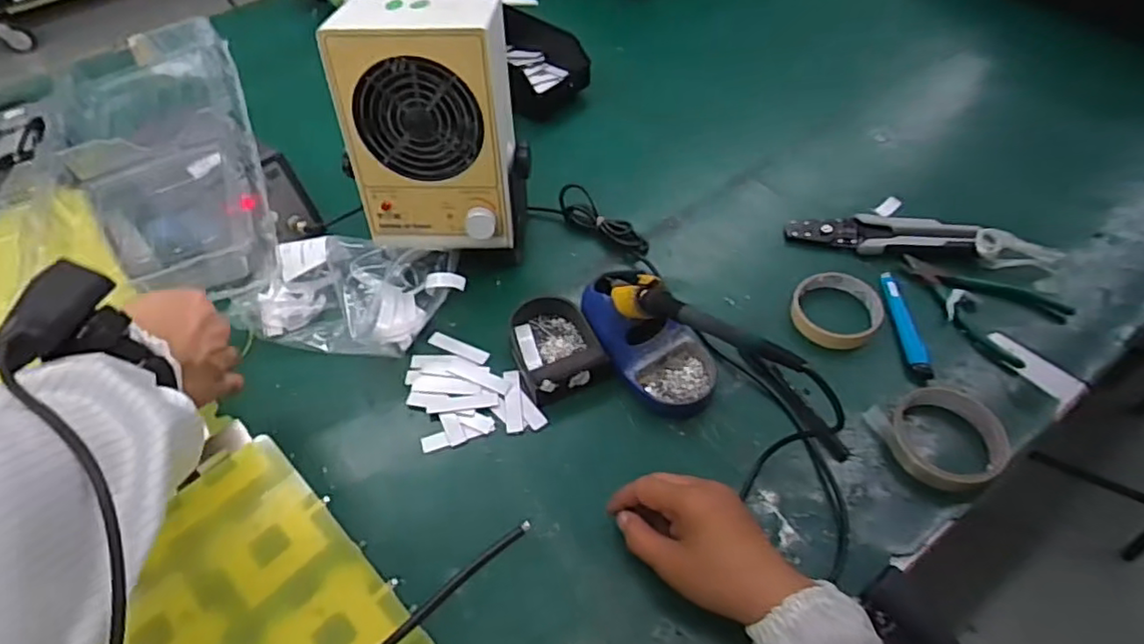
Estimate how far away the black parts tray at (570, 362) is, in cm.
60.8
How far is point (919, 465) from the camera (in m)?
0.528
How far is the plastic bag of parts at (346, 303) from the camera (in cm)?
63.2
